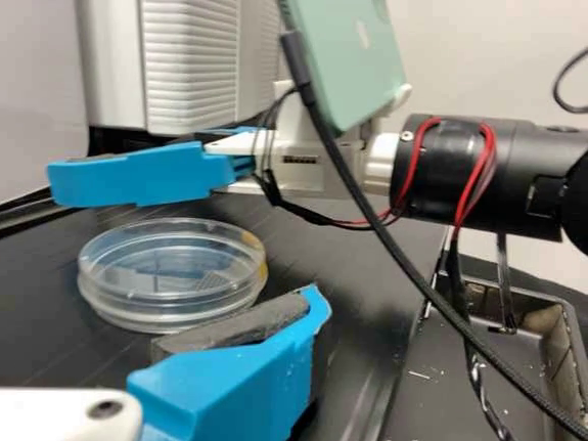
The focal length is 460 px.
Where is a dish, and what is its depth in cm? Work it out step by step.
Position in the image: (175, 270)
Edge pixels: (78, 275), (267, 275)
Apparent size = 267 - 78 = 189 px
Actual size ≈ 8.7 cm
Distance = focal length × actual size / apparent size = 460 × 8.7 / 189 = 21.2 cm
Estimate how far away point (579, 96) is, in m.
0.537
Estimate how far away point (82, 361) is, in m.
0.178
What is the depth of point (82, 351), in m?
0.184
